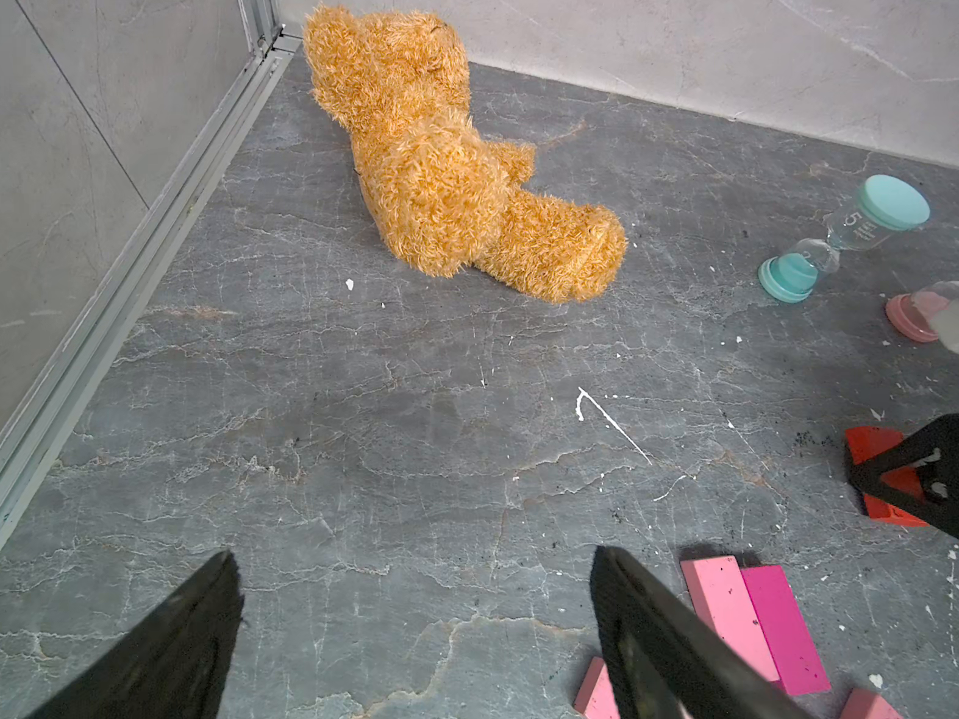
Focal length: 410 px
Operator: Which way is the red block at 870,441 from the fingertips, left or right, and how far? Tell me briefly.
Robot: Around 31.9 cm to the right.
Operator: Could you estimate how far the light pink block at 870,702 is from the camera? Tell me briefly.
Robot: It's roughly 22.8 cm from the lens.
Operator: The red block at 870,441: still ahead of the fingertips after they advance 10 cm in the direction they face? (yes/no)
Robot: yes
